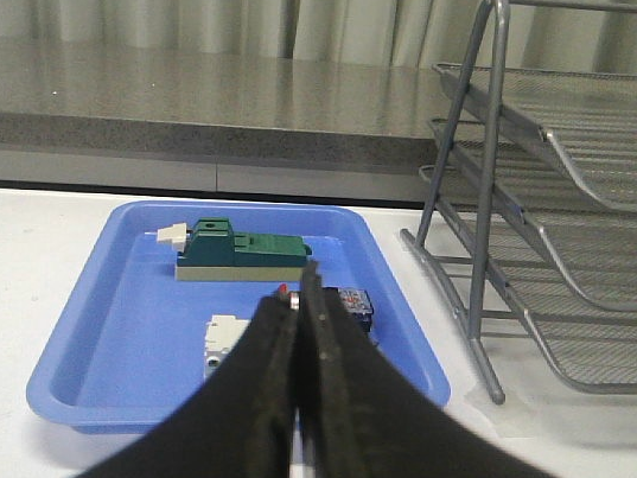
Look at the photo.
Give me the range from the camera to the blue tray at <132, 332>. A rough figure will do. Its depth is about 45 centimeters.
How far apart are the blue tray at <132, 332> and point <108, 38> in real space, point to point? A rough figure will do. Approximately 94 centimeters.
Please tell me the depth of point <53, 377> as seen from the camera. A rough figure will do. I'd estimate 36 centimeters.
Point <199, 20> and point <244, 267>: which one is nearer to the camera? Going with point <244, 267>.
